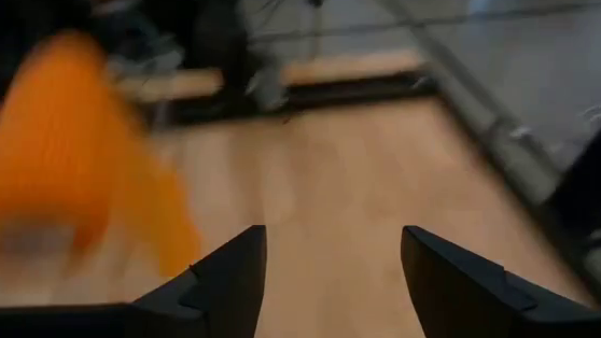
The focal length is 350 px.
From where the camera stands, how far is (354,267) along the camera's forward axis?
0.415 m

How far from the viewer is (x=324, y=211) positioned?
476 millimetres

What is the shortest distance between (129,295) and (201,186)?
17.6 cm

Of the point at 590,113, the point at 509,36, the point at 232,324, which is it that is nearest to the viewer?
the point at 232,324

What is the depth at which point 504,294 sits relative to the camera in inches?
2.48

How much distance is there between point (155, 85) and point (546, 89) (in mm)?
2226

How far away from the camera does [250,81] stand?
0.603m

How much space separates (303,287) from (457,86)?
2.046 m

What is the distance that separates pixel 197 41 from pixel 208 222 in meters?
0.271

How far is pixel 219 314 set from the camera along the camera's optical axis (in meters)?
0.063

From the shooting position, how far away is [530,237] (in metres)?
0.439

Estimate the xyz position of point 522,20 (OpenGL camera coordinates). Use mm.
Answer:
(1720, 1144, -2710)

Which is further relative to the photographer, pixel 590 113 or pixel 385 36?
pixel 385 36

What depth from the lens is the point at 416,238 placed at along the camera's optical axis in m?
0.093

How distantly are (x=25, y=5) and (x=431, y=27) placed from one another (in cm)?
291.3

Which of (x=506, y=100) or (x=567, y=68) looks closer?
(x=506, y=100)

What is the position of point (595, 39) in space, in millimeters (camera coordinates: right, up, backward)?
(2074, 913, -2464)

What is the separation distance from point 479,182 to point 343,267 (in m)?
0.250

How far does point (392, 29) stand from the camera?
8.761 feet

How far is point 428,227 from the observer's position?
1.488 ft

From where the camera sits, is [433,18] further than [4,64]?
Yes

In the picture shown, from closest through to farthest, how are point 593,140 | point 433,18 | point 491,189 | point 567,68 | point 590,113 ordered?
point 491,189 → point 593,140 → point 590,113 → point 567,68 → point 433,18

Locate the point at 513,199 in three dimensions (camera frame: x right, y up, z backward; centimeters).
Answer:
(29.6, -4.3, -48.1)
